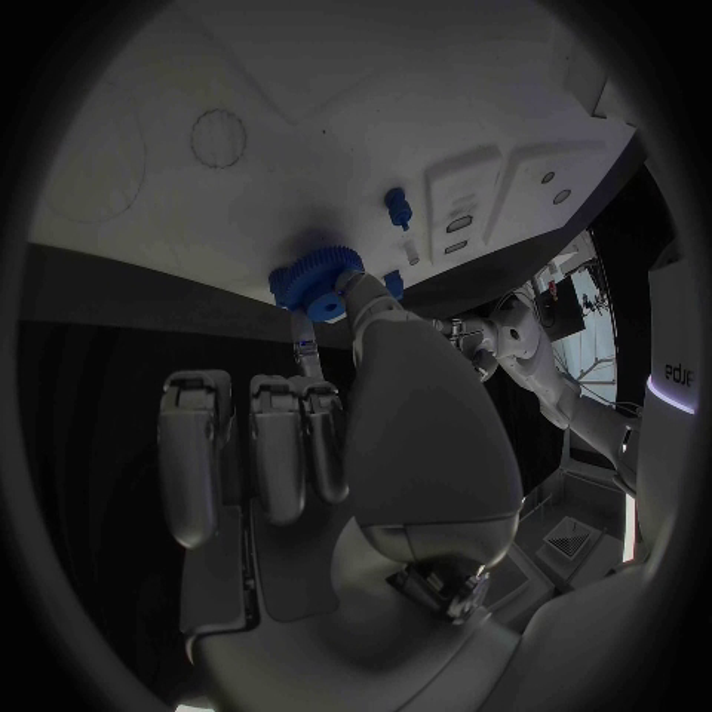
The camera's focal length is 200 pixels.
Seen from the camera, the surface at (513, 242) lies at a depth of 19.6 cm.
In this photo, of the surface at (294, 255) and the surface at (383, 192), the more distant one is the surface at (294, 255).
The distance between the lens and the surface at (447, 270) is 25.1 cm.
